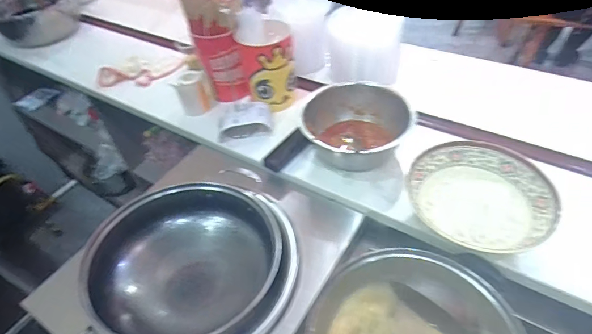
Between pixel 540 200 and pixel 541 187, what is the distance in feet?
0.071

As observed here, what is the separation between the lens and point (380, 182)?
0.673m

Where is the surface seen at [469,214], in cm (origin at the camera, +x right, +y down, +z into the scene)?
(26.8, 7.3, 56.8)

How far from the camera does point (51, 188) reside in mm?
1853

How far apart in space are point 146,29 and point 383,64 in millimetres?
900

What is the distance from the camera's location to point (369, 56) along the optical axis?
891mm

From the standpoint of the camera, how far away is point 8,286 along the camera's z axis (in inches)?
53.13

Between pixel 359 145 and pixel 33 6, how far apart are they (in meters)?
1.292

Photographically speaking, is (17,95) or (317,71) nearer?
(317,71)

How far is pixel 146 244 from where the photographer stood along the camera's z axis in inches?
25.43

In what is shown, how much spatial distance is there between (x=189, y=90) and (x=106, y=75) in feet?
1.014

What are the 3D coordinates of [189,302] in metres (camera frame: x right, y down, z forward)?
(-0.177, 0.223, 0.608)

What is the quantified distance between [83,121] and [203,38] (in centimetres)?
109.9

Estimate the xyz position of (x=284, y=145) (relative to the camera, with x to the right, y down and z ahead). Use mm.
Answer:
(-24, -44, 749)

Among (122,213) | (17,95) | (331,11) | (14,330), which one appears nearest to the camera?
(122,213)

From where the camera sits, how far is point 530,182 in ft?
1.875

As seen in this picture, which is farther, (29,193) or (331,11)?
(29,193)

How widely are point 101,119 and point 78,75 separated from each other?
17.2 cm

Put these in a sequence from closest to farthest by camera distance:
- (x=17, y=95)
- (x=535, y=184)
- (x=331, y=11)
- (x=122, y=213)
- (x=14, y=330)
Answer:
(x=535, y=184)
(x=122, y=213)
(x=331, y=11)
(x=14, y=330)
(x=17, y=95)

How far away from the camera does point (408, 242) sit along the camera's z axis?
677mm

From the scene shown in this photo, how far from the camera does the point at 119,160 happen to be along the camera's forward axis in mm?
1329

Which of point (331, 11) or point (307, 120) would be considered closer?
point (307, 120)

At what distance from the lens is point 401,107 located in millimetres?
687
